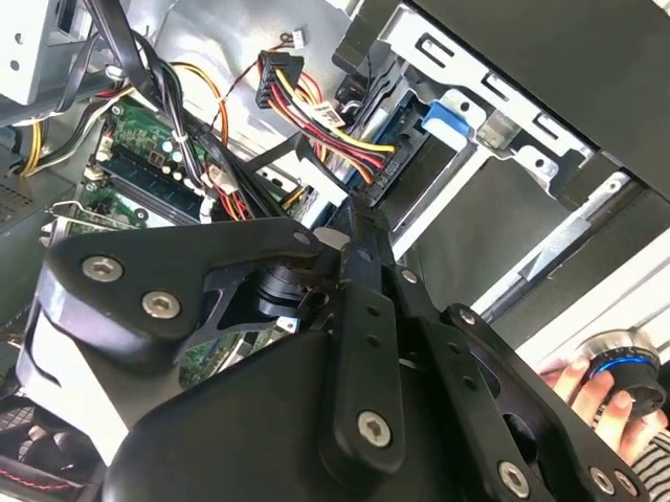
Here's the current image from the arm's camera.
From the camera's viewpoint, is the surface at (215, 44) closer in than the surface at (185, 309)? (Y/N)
N
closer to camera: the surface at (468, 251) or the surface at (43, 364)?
The surface at (43, 364)
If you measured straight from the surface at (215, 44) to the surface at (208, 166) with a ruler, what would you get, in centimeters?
9.1 cm
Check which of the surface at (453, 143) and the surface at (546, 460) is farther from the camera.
The surface at (453, 143)
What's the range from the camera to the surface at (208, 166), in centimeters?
26.7 cm
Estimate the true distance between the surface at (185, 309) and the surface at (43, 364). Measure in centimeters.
3.0 cm
